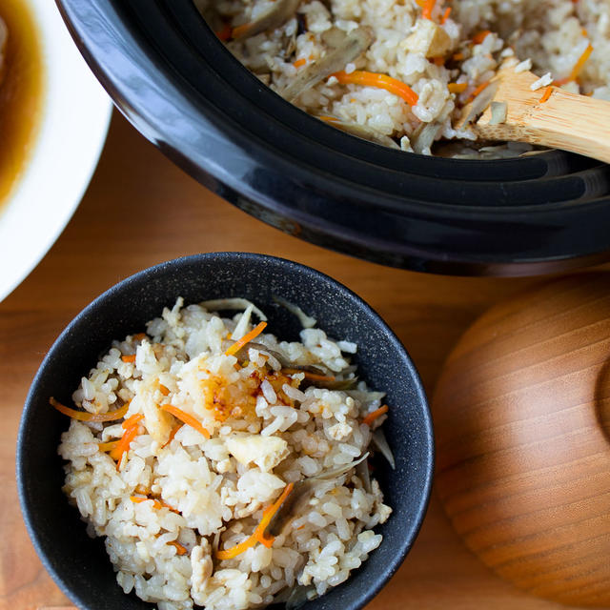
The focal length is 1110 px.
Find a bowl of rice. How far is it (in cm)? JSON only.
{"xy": [226, 441], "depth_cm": 32.3}
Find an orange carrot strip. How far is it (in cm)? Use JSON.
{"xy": [378, 83], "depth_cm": 35.6}
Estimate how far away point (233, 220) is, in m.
0.39
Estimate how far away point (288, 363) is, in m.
0.34
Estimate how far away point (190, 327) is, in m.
0.35
